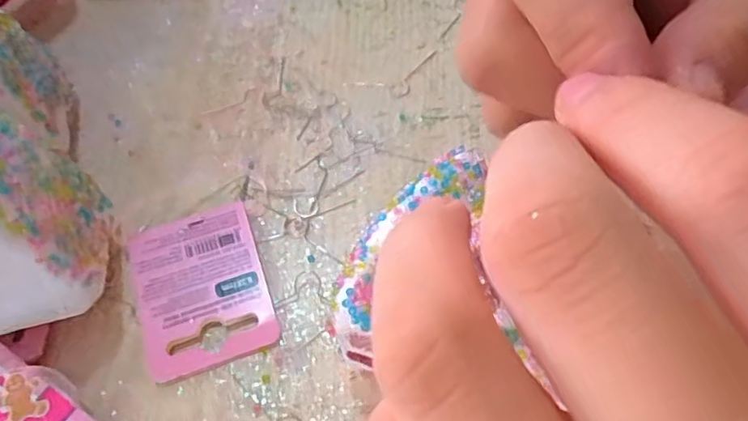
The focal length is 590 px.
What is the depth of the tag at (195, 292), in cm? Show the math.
Endpoints: (178, 220), (220, 364)
Real size ≈ 5.4 cm
Size in pixels = √((220 - 178)² + (364 - 220)²) = 150 px
Depth = focal length · real size / size in pixels = 590 · 5.4 / 150 = 21.2 cm
